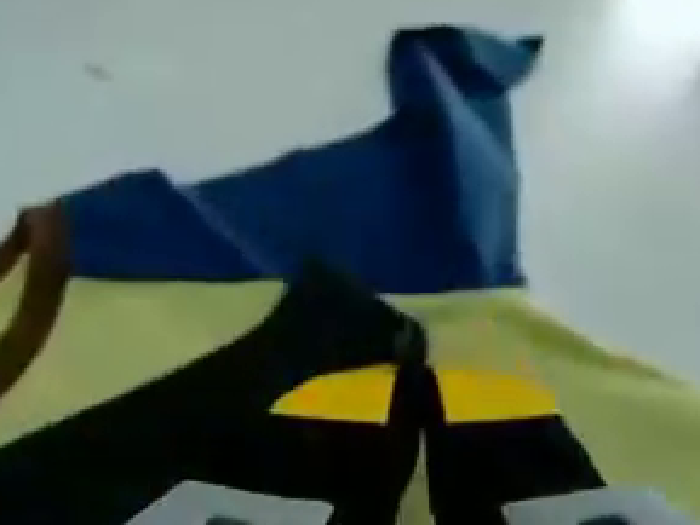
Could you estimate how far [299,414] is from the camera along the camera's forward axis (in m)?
0.096

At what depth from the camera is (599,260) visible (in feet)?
0.794

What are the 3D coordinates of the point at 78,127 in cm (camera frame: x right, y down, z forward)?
(-16.0, -6.9, 26.2)

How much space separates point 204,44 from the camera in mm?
338

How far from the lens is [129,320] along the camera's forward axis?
187 mm

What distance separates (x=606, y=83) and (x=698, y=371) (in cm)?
27.8

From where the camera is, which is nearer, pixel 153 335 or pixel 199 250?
pixel 153 335

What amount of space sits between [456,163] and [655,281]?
124 mm

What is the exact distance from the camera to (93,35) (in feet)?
1.092

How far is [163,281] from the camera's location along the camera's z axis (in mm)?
201

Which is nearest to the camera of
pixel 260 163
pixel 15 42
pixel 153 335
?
pixel 153 335

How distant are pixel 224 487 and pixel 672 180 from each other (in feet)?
1.087

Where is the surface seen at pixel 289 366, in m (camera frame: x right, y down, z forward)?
(-0.022, 0.037, 0.179)

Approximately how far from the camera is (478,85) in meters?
0.329

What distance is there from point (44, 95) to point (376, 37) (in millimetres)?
253

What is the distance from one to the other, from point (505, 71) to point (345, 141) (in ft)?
0.501

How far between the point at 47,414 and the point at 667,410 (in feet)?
0.781

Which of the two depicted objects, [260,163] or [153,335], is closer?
[153,335]

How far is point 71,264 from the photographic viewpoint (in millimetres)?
200

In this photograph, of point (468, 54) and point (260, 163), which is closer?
point (260, 163)

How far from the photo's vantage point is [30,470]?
0.453 feet

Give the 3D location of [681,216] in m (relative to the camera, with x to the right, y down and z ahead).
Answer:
(0.202, -0.019, 0.269)

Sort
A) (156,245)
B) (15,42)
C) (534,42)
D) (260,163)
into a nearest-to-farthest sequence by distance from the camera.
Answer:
(156,245) → (260,163) → (15,42) → (534,42)
